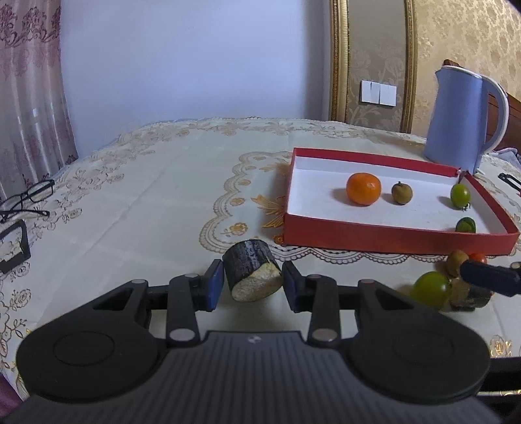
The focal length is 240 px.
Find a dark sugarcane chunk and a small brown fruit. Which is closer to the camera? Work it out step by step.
Dark sugarcane chunk: pixel (254, 276), depth ≈ 12.9 cm
Small brown fruit: pixel (402, 192), depth ≈ 26.5 cm
Depths: 12.9 < 26.5
Closer to the camera: dark sugarcane chunk
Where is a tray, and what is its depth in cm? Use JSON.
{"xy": [313, 183], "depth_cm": 33.0}
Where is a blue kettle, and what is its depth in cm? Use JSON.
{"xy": [456, 134], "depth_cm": 36.0}
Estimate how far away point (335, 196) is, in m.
0.298
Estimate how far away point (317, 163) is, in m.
0.362
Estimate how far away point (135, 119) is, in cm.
93.8
